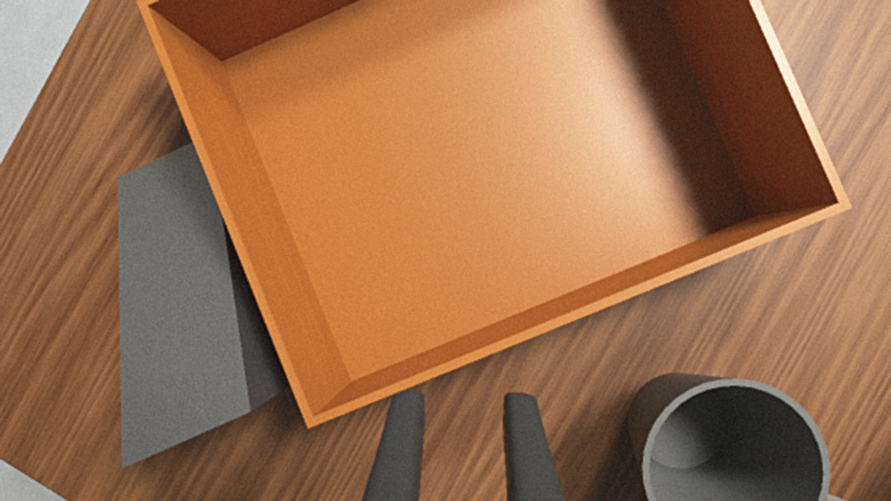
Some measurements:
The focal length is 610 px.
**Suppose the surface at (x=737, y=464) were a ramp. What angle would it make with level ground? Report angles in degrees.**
81 deg

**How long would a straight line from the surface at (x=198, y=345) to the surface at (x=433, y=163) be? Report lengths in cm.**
16 cm

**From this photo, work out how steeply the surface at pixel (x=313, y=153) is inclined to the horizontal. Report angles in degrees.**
0 deg

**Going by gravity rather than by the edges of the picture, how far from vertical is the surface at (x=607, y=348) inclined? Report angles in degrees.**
90 deg

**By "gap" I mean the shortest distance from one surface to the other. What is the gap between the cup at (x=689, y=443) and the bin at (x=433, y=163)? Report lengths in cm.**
5 cm

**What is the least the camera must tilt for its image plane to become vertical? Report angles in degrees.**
86 deg

